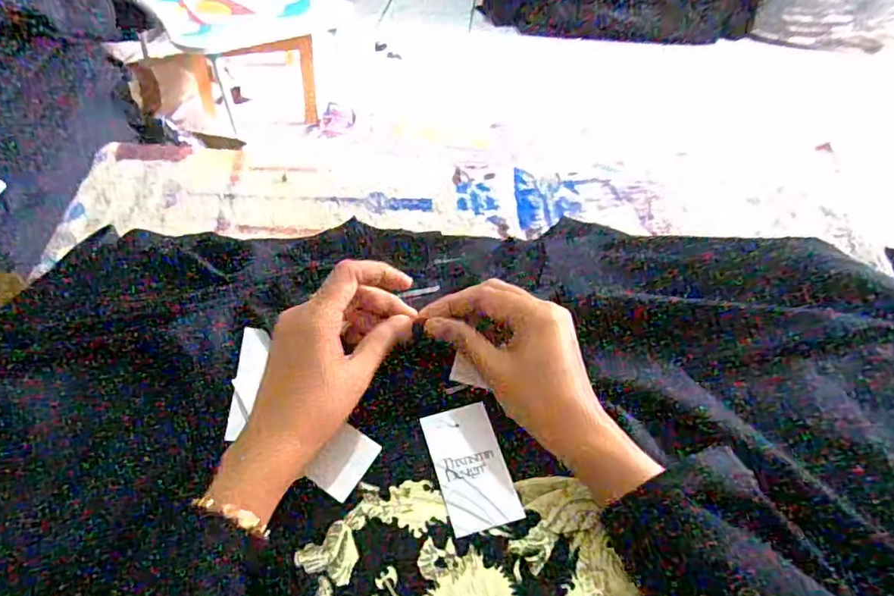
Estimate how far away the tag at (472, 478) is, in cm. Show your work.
Edge pixels: (451, 409), (491, 529)
Actual size ~ 8.2 cm
Size in pixels = sqrt((491 - 451)**2 + (529 - 409)**2) = 126 px
Focal length ~ 580 px
Depth = focal length * actual size / size in pixels = 580 * 8.2 / 126 = 37.7 cm
